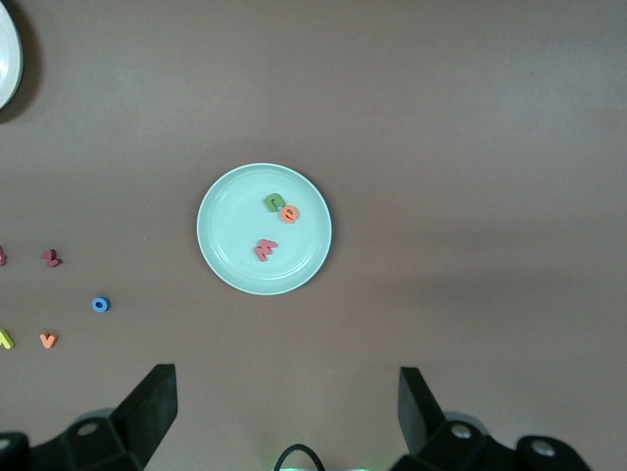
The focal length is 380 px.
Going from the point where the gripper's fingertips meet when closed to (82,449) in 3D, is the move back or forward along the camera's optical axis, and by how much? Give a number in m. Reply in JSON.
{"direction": "back", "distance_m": 0.066}

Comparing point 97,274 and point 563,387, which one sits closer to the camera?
point 97,274

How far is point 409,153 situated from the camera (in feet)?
1.83

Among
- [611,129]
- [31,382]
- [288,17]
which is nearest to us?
[288,17]

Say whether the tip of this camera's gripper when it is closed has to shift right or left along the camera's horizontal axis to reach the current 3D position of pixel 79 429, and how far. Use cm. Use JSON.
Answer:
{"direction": "left", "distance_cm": 5.5}

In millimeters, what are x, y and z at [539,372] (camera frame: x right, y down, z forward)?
(379, 230, 638)

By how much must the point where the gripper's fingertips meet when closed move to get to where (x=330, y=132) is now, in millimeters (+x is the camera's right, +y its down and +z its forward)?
(32, -211, 387)

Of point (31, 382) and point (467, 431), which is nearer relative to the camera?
point (467, 431)

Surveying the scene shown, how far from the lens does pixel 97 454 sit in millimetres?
95

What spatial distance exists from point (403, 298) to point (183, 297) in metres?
0.35

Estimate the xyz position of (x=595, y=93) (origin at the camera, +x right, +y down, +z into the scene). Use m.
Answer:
(0.400, -0.205, 0.538)

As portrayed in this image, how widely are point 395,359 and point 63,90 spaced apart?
2.142ft

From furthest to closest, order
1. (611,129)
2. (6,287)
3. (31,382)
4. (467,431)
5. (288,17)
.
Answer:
(31,382)
(6,287)
(611,129)
(288,17)
(467,431)

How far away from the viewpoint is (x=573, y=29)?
0.52 m

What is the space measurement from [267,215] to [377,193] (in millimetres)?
168

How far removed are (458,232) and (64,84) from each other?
2.030ft

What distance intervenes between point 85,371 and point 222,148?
1.476 ft

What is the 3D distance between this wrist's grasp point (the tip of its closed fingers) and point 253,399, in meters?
0.55

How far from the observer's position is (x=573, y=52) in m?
0.53

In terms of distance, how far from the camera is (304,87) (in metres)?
0.54

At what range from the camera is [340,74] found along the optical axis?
0.53 m

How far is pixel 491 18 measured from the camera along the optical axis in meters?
0.52

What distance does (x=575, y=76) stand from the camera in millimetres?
533

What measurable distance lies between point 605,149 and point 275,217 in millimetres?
500

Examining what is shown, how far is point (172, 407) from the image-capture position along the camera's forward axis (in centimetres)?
14.6

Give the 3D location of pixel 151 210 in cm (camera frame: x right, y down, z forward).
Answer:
(-25.2, -4.1, 57.8)
